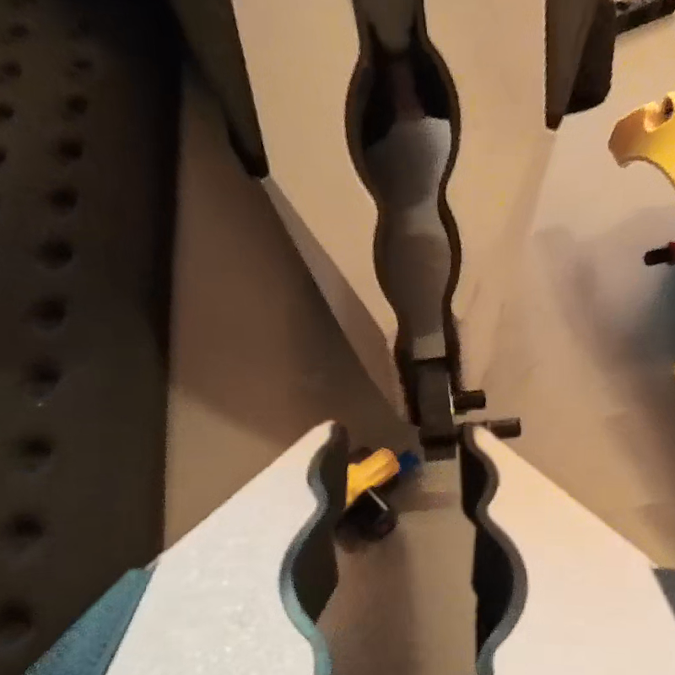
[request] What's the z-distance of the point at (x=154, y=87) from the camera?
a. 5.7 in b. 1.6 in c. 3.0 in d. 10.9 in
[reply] d
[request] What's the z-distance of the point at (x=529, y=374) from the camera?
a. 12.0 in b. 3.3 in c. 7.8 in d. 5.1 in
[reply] c
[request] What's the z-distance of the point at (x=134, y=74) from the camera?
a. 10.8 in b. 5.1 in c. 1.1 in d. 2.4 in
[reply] a
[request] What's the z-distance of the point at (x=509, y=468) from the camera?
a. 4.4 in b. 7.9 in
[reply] a
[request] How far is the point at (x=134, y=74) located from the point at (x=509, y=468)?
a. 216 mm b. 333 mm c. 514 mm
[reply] a
